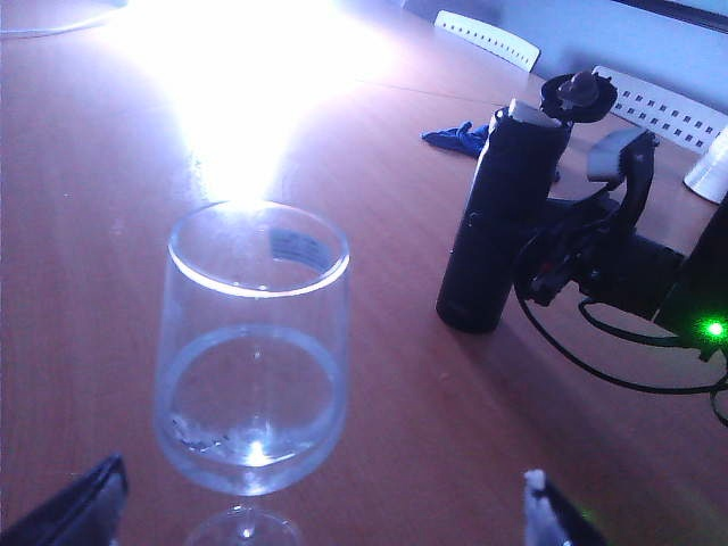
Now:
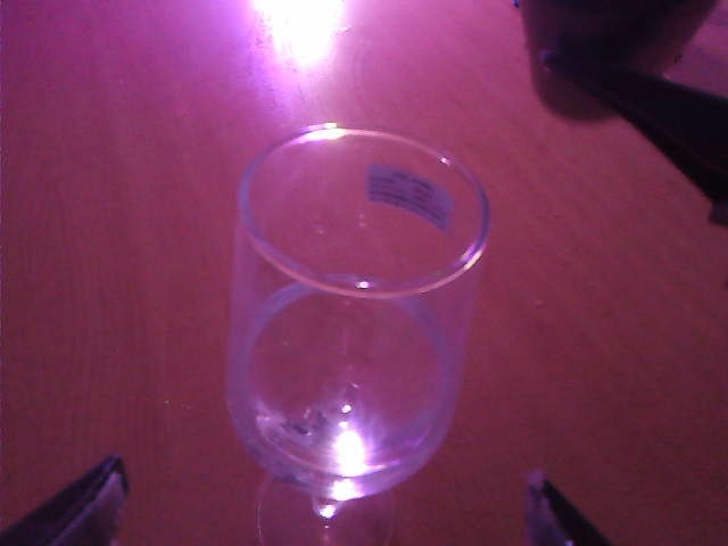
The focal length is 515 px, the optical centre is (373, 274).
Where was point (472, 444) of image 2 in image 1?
[385, 500]
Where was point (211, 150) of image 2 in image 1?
[148, 252]
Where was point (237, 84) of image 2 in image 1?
[175, 198]
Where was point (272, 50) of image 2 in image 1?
[209, 170]
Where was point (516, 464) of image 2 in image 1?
[425, 517]
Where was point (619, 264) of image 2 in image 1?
[511, 342]
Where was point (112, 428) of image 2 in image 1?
[34, 502]
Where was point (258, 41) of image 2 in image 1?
[197, 163]
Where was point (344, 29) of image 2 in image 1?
[275, 155]
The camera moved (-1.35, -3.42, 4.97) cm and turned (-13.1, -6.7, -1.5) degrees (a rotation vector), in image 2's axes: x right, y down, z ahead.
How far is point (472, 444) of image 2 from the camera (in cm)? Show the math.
Same point in image 1: (385, 500)
Lens distortion: small
Without the rotation = (385, 500) rotated by (13.1, 6.7, 1.5) degrees = (439, 373)
Parallax in y = 373 - 444 = -71 px
Pixels from centre = 373 - 274 = 99 px
Depth = (focal length * move down - pixels from centre * move ahead) / parallax = (515 * (-3.42) - 99 * 4.97) / (-71) = (-1761.3 - 492.03) / (-71) = -2253.33 / (-71) = 31.7 cm
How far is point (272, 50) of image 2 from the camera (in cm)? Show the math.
Same point in image 1: (209, 170)
Lens distortion: small
Without the rotation = (209, 170) rotated by (13.1, 6.7, 1.5) degrees = (268, 41)
Parallax in y = 41 - 50 = -9 px, too small to triangulate
Depth ~ 60.5 cm
